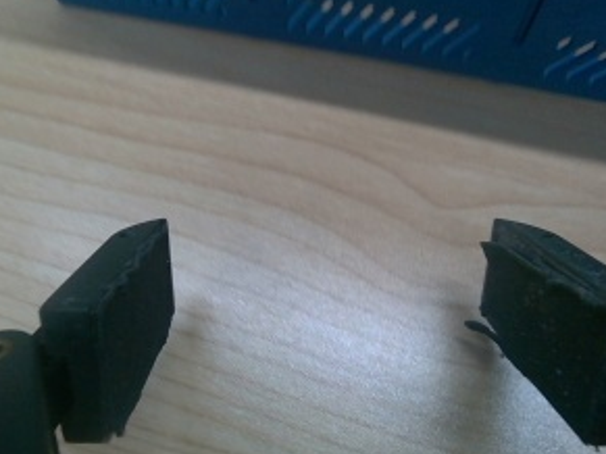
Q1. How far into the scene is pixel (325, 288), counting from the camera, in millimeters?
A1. about 113 millimeters

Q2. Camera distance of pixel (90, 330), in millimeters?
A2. about 61 millimeters

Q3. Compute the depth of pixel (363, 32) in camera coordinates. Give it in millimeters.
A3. about 145 millimeters

